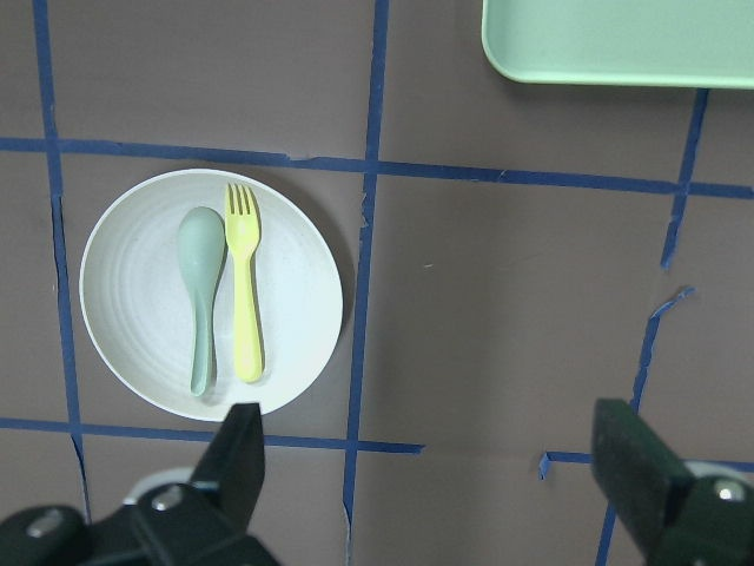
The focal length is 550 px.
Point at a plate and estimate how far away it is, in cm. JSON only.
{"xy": [132, 291], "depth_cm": 43.1}
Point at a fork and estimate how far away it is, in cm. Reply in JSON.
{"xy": [242, 215], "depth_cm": 41.4}
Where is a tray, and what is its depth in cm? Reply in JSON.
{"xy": [571, 41], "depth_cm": 38.9}
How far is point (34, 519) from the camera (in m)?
0.093
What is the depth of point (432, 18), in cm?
38.7
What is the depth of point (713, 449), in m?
0.478
